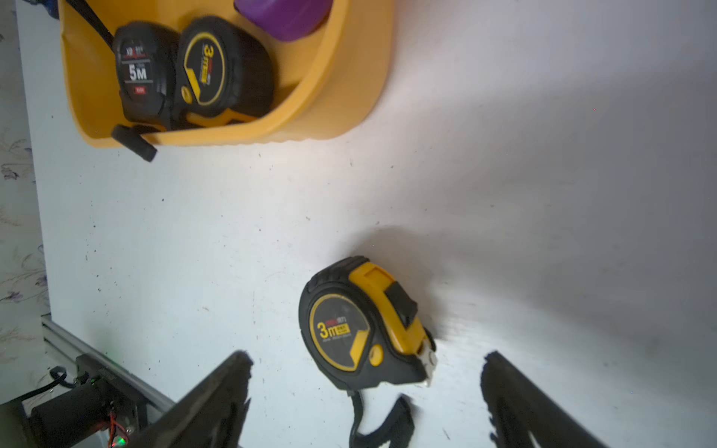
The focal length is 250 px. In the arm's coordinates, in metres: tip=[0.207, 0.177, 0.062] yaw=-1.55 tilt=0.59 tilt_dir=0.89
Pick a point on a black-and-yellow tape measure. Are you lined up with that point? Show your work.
Black-and-yellow tape measure: at (369, 342)
Spot straight below the gripper: (384, 336)
Error right in the picture ≈ -0.008 m
Error up in the picture ≈ -0.005 m
Picture right, in the arm's axes = (cos(yaw), sin(yaw)) = (cos(-1.55), sin(-1.55)) = (0.021, -1.000)
Picture up, in the arm's axes = (-sin(yaw), cos(yaw)) = (1.000, 0.021)
Move = error right × picture right + error up × picture up = -0.008 × (0.021, -1.000) + (-0.005) × (1.000, 0.021) = (-0.005, 0.008) m
New position = tip + move = (0.207, 0.177) + (-0.005, 0.008) = (0.202, 0.185) m
Length of the move = √((-0.005)² + 0.008²) = 0.009 m
Lined up (within 0.02 m)? 0.009 < 0.02, so yes
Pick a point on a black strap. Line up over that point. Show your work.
Black strap: at (394, 431)
Spot straight below the gripper: (384, 336)
Error right in the picture ≈ -0.006 m, after correcting for the viewing angle (in raw pixels, the point is right of the landing spot)
Error up in the picture ≈ -0.073 m
Picture right, in the arm's axes = (cos(yaw), sin(yaw)) = (cos(-1.55), sin(-1.55)) = (0.021, -1.000)
Picture up, in the arm's axes = (-sin(yaw), cos(yaw)) = (1.000, 0.021)
Move = error right × picture right + error up × picture up = -0.006 × (0.021, -1.000) + (-0.073) × (1.000, 0.021) = (-0.073, 0.004) m
New position = tip + move = (0.207, 0.177) + (-0.073, 0.004) = (0.134, 0.181) m
Length of the move = √((-0.073)² + 0.004²) = 0.073 m
Lined up to begin with (within 0.02 m)? 0.073 ≥ 0.02, so no
